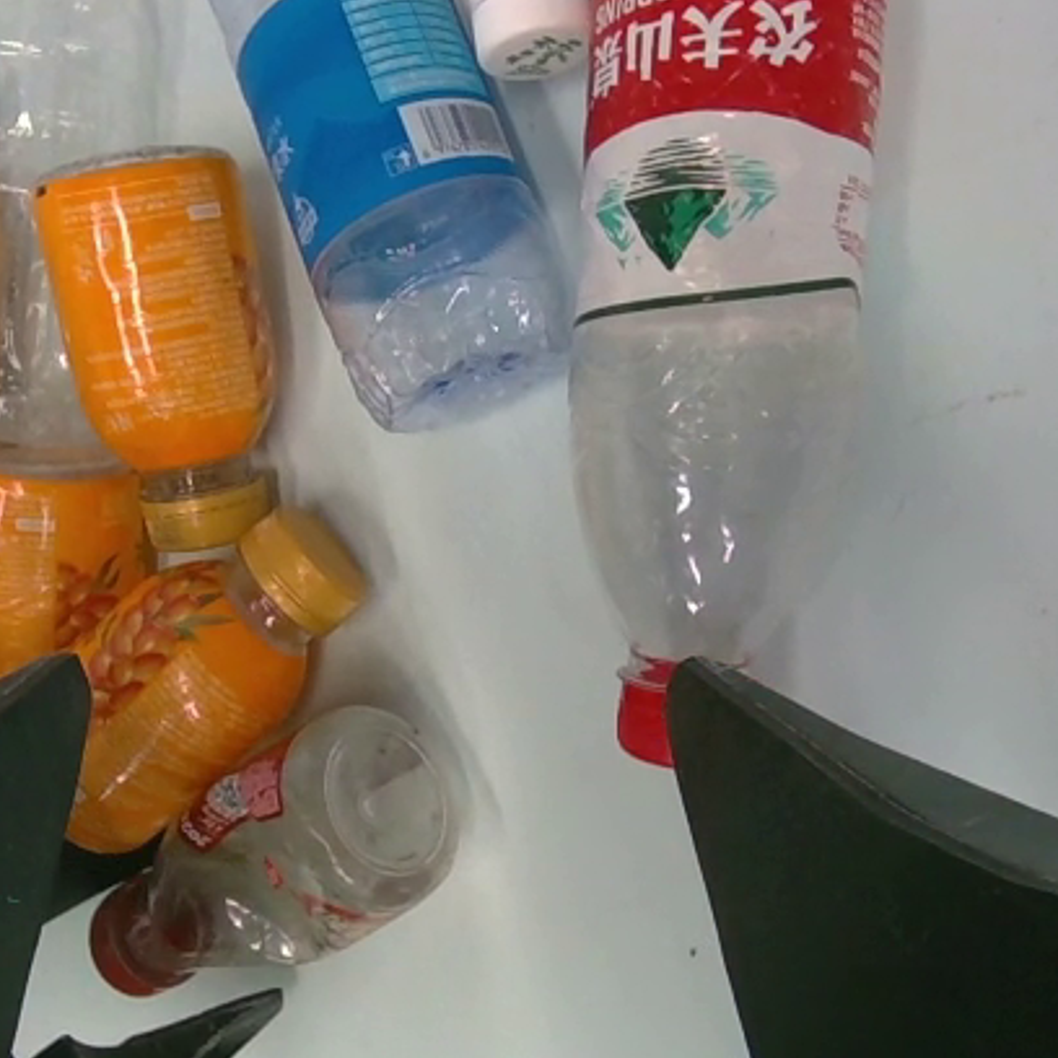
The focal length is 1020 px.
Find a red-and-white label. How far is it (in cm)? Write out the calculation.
Location: (737, 40)
Endpoints: (590, 119), (872, 128)
Span in the image = sqrt((872 - 590)^2 + (128 - 119)^2) = 282 px
Real span: about 5.7 cm
Distance from the camera = focal length * real span / span in the image = 1020 * 5.7 / 282 = 20.6 cm
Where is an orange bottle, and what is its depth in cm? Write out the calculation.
Location: (149, 242)
Endpoints: (127, 155), (211, 508)
Span in the image = sqrt((211 - 127)^2 + (508 - 155)^2) = 363 px
Real span: about 10.5 cm
Distance from the camera = focal length * real span / span in the image = 1020 * 10.5 / 363 = 29.5 cm
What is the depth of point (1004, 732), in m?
0.235
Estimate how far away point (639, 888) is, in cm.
28.5
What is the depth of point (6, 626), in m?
0.343
